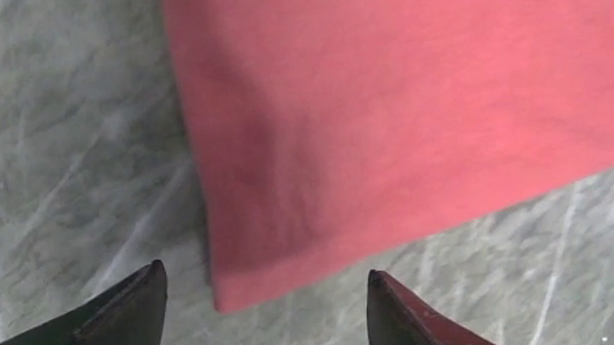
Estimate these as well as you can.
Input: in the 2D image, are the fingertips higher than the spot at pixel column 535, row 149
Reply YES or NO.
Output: NO
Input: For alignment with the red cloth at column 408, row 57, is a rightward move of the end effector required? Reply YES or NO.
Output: YES
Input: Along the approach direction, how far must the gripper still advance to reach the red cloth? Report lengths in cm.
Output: approximately 9.3 centimetres
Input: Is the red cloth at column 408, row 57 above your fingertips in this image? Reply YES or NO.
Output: YES
